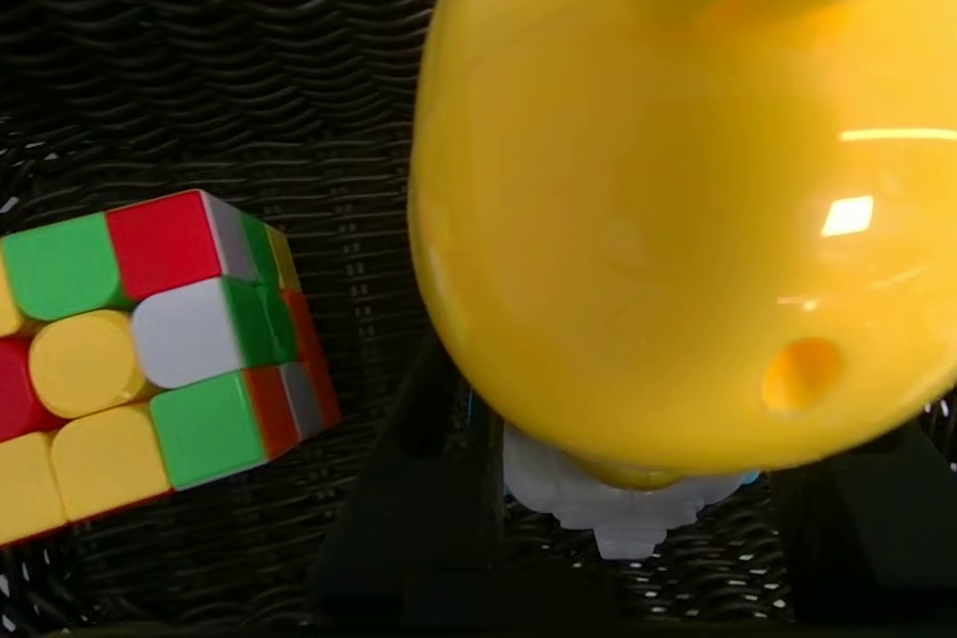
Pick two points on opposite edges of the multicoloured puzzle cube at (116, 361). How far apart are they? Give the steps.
True span ~ 5.5 cm
Endpoints: (76, 218), (155, 497)
Span in the image = sqrt((155 - 76)**2 + (497 - 218)**2) = 290 px
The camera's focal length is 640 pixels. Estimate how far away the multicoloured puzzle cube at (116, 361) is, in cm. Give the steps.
Distance = focal length * true span / span in the image = 640 * 5.5 / 290 = 12.1 cm
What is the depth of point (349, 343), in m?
0.18
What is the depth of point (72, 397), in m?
0.12
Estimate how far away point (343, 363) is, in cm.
18.3
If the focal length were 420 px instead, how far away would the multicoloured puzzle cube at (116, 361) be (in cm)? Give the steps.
Distance = focal length * true span / span in the image = 420 * 5.5 / 290 = 8.0 cm
